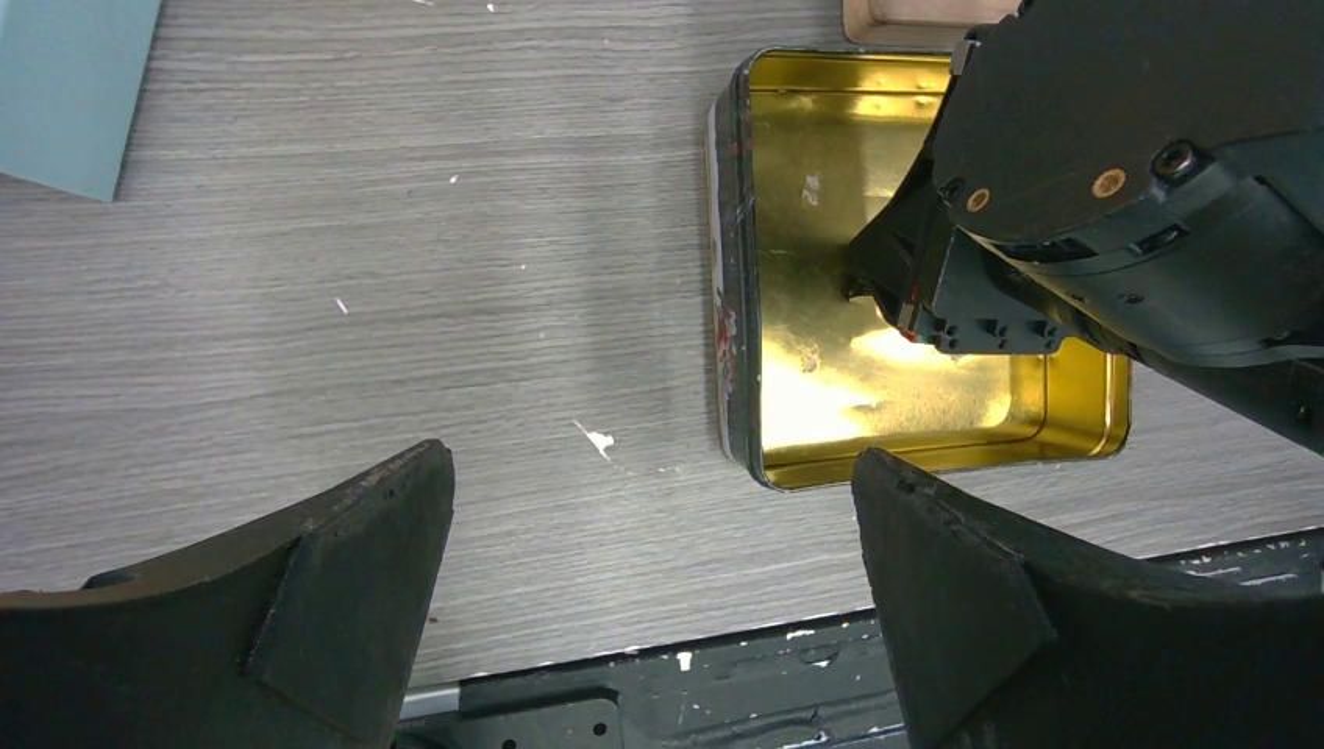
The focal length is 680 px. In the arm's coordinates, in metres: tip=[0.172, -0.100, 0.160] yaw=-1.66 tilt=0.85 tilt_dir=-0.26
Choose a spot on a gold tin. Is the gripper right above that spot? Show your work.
Gold tin: pixel (834, 389)
Going straight down, the gripper lands at: (588, 404)
Gap right in the image ≈ 0.115 m
Gap up in the image ≈ 0.006 m
Image right, in the arm's axes = (cos(yaw), sin(yaw)) = (cos(-1.66), sin(-1.66)) = (-0.089, -0.996)
Image up, in the arm's axes = (-sin(yaw), cos(yaw)) = (0.996, -0.089)
Move = gap right × image right + gap up × image up = 0.115 × (-0.089, -0.996) + 0.006 × (0.996, -0.089) = (-0.004, -0.115) m
Goal = tip + move = (0.172, -0.100) + (-0.004, -0.115) = (0.168, -0.215) m
Distance to move = √((-0.004)² + (-0.115)²) = 0.115 m
Lined up (within 0.02 m)? 0.115 ≥ 0.02, so no
